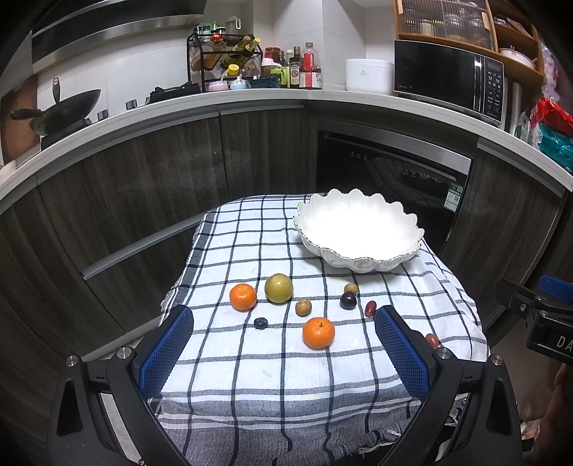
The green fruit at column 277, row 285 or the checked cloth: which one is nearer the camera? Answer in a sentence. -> The checked cloth is nearer the lens.
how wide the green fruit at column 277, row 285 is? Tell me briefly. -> About 5 cm across.
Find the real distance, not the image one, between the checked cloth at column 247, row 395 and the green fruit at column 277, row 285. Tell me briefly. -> About 18 cm.
